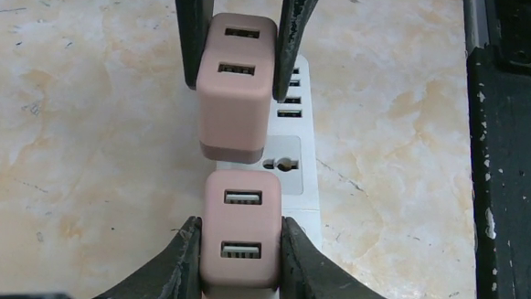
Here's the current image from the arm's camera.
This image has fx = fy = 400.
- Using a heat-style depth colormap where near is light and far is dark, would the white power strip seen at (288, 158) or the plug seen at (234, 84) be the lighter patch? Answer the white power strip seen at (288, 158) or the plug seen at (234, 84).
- the plug
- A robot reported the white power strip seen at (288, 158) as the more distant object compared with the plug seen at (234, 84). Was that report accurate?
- yes
